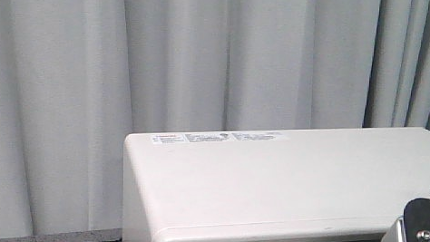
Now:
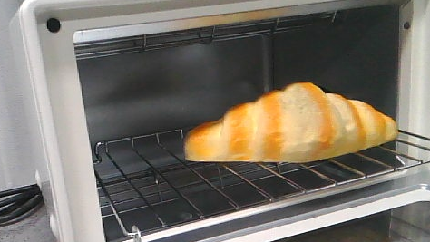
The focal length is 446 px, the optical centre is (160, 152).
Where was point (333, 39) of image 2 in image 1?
hidden
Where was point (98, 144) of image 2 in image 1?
hidden
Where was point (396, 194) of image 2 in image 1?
out of view
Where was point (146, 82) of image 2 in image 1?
hidden
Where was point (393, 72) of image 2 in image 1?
out of view
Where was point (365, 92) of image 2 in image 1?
out of view
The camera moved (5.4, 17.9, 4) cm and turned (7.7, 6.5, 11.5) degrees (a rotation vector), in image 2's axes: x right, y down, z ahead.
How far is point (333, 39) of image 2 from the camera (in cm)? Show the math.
Same point in image 1: hidden, so can't triangulate
Depth ≈ 43.9 cm
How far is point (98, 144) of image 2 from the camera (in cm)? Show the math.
Same point in image 1: hidden, so can't triangulate
Depth ≈ 53.1 cm
